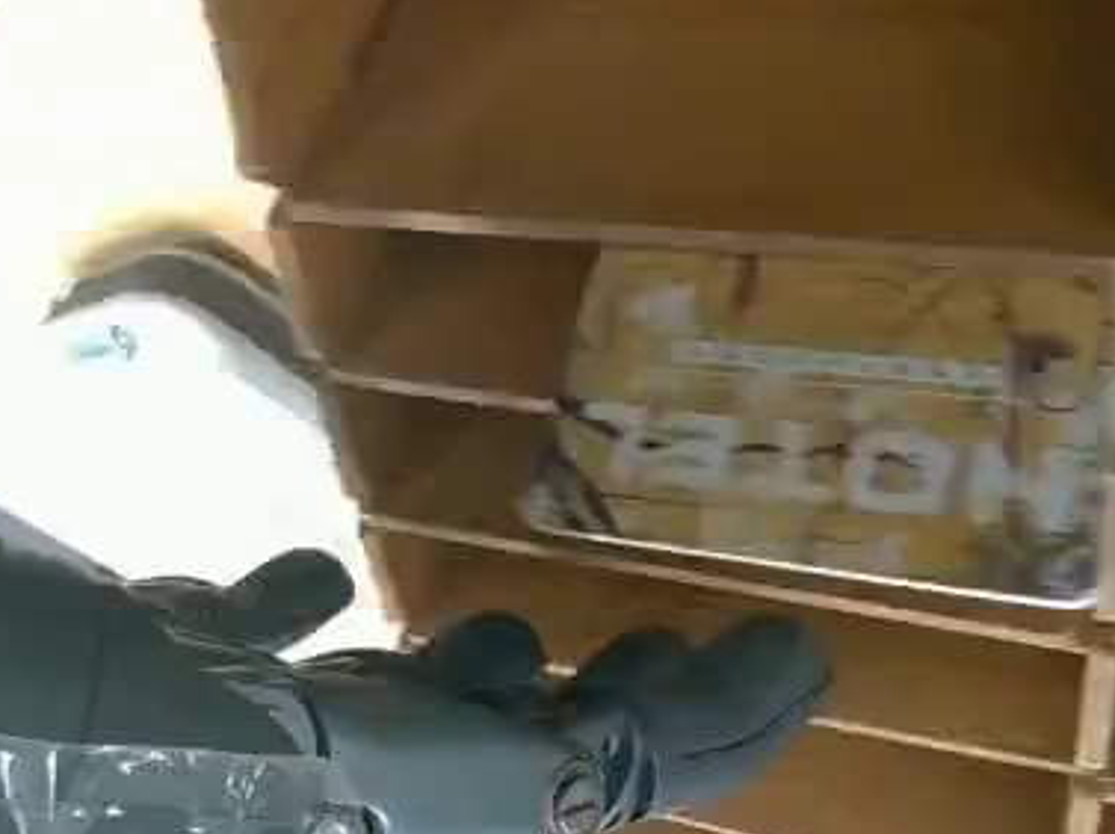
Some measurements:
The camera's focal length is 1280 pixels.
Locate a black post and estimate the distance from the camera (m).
I don't see any black post in this image.
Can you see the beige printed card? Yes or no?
Yes
